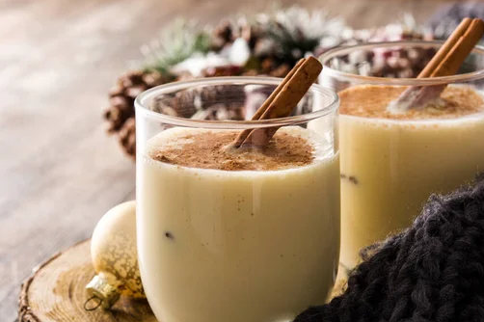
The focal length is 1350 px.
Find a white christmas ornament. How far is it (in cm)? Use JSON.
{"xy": [115, 257], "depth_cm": 52.7}
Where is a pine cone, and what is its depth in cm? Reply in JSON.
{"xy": [126, 104], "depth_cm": 78.6}
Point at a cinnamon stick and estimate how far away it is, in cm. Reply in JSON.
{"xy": [443, 64], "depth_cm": 52.3}
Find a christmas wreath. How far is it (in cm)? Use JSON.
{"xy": [252, 56], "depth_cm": 78.2}
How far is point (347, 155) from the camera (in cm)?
51.7
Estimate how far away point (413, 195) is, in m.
0.510
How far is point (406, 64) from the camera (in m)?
0.610
